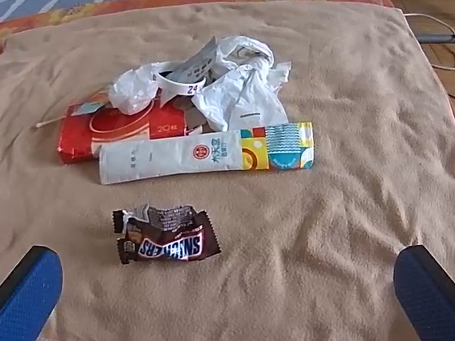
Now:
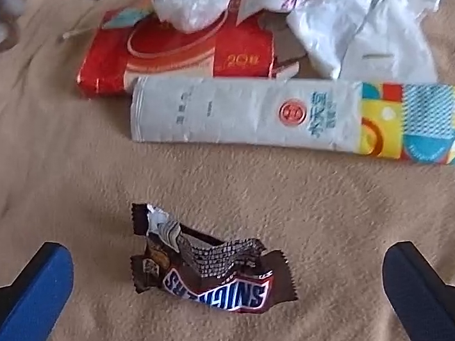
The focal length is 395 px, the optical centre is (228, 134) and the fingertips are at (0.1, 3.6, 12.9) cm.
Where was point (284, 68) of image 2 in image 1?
[193, 129]
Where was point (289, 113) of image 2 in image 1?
[199, 152]
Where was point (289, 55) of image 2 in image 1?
[195, 123]
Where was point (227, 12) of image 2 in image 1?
[154, 100]
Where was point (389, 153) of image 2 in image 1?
[261, 166]
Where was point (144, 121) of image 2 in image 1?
[109, 170]
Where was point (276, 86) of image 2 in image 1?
[189, 138]
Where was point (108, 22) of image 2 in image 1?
[73, 112]
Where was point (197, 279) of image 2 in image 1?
[161, 234]
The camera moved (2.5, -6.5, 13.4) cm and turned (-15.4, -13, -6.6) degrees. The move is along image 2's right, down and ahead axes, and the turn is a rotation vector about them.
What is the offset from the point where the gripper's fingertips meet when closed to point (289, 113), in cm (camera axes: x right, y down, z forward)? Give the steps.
Same point in image 1: (199, 152)
Lens distortion: small
Corrected for the turn = (199, 152) rotated by (15.4, 13, 6.6) degrees = (294, 45)
Parallax in y = 45 - 113 = -68 px
Pixels from centre = 45 - 134 = -89 px
Depth = (focal length * move down - pixels from centre * move ahead) / parallax = (395 * (-6.5) - (-89) * 13.4) / (-68) = (-2567.5 - (-1192.6)) / (-68) = -1374.9 / (-68) = 20.2 cm
Right of the camera = (x - centre x) * depth / focal length = (289 - 228) * 20.2 / 395 = 3.1 cm
Down from the camera = (y - centre y) * depth / focal length = (113 - 134) * 20.2 / 395 = -1.1 cm
Offset = (right, down, depth) - fingertips = (3.1, -1.1, 20.2) - (0.1, 3.6, 12.9) = (3.0, -4.7, 7.3) cm
Would the fingertips close on that exact spot? no
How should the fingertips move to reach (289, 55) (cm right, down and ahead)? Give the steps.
Same point in image 1: (195, 123)
Lens distortion: small
Corrected for the turn = (195, 123) rotated by (15.4, 13, 6.6) degrees = (294, 14)
Parallax in y = 14 - 55 = -41 px
Pixels from centre = 14 - 134 = -120 px
Depth = (focal length * move down - pixels from centre * move ahead) / parallax = (395 * (-6.5) - (-120) * 13.4) / (-41) = (-2567.5 - (-1608)) / (-41) = -959.5 / (-41) = 23.4 cm
Right of the camera = (x - centre x) * depth / focal length = (289 - 228) * 23.4 / 395 = 3.6 cm
Down from the camera = (y - centre y) * depth / focal length = (55 - 134) * 23.4 / 395 = -4.7 cm
Offset = (right, down, depth) - fingertips = (3.6, -4.7, 23.4) - (0.1, 3.6, 12.9) = (3.5, -8.3, 10.5) cm
Would the fingertips close on that exact spot? no
